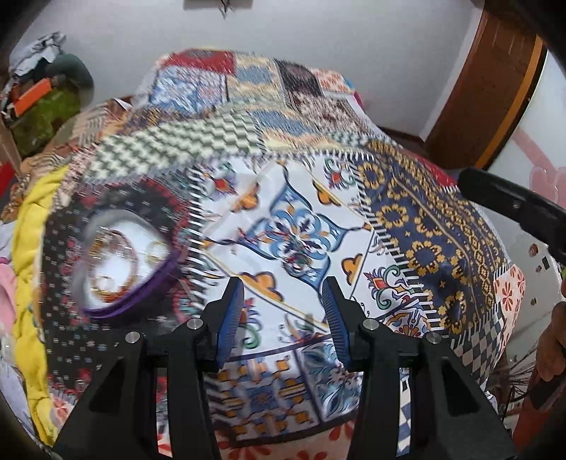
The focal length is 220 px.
Input: Pixel (276,202) — depth, in m?
Output: 0.226 m.
Input: Pixel (231,105) — depth, in m?
Output: 0.444 m.
Input: Pixel (144,260) — depth, in m?
Output: 0.146 m.
Input: Pixel (210,185) — depth, in m?
Output: 0.224 m.
Input: Pixel (446,311) — depth, in m?
Output: 0.155 m.
Input: Pixel (290,227) — depth, in m?
Output: 0.224 m.
Input: Now find how far pixel (231,105) is from pixel (144,260). Give it in m.
Output: 0.434 m.
Input: From the camera, how far is pixel (217,269), in m?
Output: 0.178 m.
